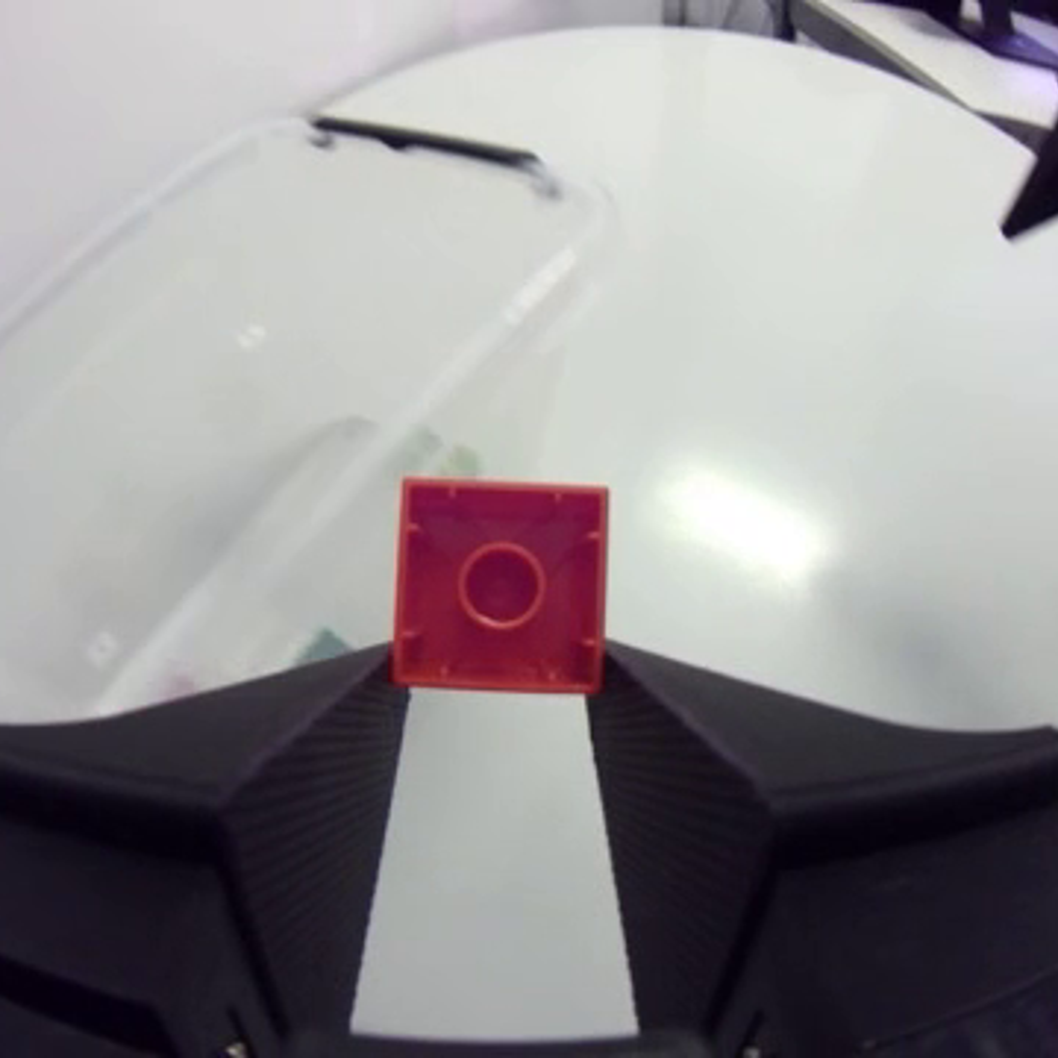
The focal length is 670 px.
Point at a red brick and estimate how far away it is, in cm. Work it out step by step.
Pixel: (501, 589)
Edges: (398, 581), (603, 592)
Apparent span = sqrt((603 - 398)^2 + (592 - 581)^2) = 205 px
Actual span ≈ 3.2 cm
Depth = focal length * actual span / apparent span = 670 * 3.2 / 205 = 10.5 cm
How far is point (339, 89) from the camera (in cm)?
68.0
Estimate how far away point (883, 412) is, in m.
0.35
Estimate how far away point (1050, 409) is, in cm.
34.0
